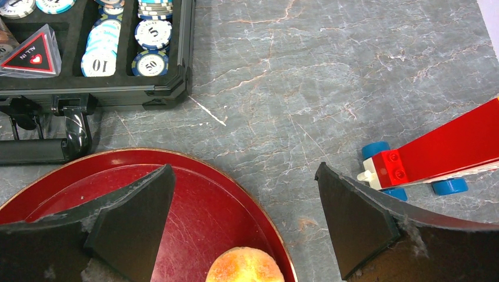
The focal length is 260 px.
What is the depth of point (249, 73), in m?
0.31
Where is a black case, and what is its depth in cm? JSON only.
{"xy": [66, 95], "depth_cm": 24.1}
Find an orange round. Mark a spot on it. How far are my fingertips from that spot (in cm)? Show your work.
Where the fingertips would meet: at (245, 170), depth ≈ 15.0 cm
Orange round: at (245, 264), depth ≈ 20.5 cm
Ahead = object depth - fingertip depth = 20.5 - 15.0 = 5.5 cm
Right of the fingertips ≈ -0.1 cm
Down from the fingertips ≈ 8.3 cm
Straight-line distance = √(ahead² + right² + down²) = √(5.5² + (-0.1)² + 8.3²) = 10.0 cm
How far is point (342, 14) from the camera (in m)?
0.35
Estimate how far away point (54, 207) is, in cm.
24.9
